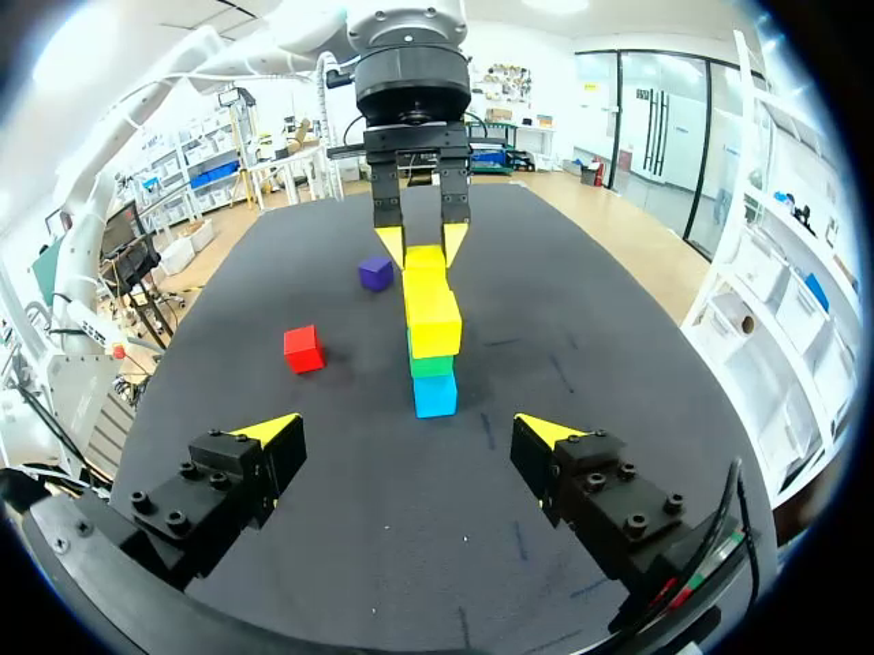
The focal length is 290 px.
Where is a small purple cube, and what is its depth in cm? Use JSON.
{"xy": [374, 272], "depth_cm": 32.4}
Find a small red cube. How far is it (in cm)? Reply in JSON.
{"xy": [305, 355], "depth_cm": 24.1}
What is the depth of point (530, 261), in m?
0.38
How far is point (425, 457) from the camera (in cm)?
19.1
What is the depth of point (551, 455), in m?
0.07
